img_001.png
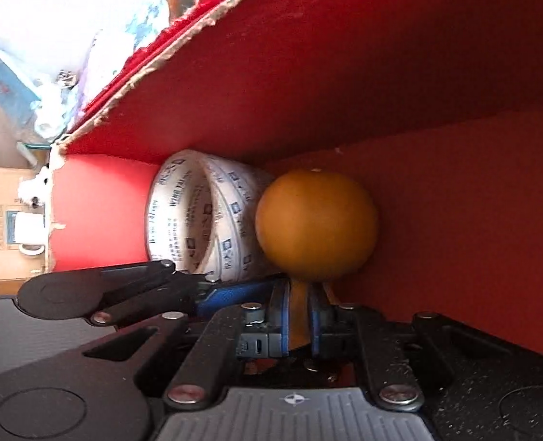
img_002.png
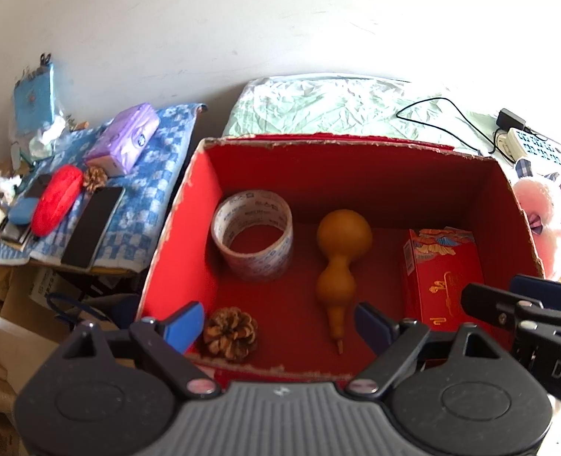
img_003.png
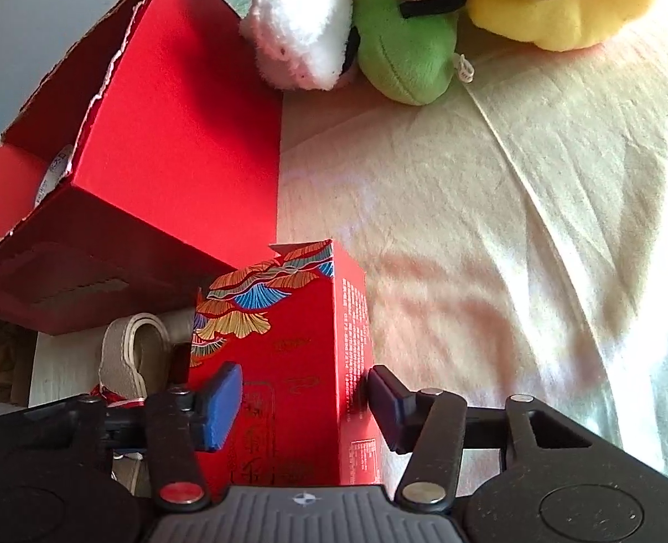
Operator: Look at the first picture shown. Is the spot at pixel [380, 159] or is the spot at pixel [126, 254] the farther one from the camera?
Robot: The spot at pixel [126, 254]
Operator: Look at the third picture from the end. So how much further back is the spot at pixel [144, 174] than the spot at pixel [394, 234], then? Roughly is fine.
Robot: 0.06 metres
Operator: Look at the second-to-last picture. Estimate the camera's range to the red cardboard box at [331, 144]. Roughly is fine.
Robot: 0.23 metres
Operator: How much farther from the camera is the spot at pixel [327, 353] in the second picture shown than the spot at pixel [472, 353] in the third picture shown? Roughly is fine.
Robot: 0.08 metres
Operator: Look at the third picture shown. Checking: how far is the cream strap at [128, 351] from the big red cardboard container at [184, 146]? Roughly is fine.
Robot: 0.13 metres
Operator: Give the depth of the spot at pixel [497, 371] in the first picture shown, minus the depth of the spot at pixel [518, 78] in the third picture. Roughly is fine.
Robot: -0.14 metres
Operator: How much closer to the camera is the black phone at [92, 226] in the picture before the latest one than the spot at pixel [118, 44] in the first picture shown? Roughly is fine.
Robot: 0.09 metres
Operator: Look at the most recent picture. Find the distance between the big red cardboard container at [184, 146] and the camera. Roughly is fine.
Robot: 0.19 metres
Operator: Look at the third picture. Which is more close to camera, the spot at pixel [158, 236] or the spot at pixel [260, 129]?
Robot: The spot at pixel [158, 236]
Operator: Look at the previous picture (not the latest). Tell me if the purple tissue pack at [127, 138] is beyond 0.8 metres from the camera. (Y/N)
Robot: N
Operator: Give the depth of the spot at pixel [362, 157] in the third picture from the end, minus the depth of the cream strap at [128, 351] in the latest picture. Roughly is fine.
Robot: -0.03 metres
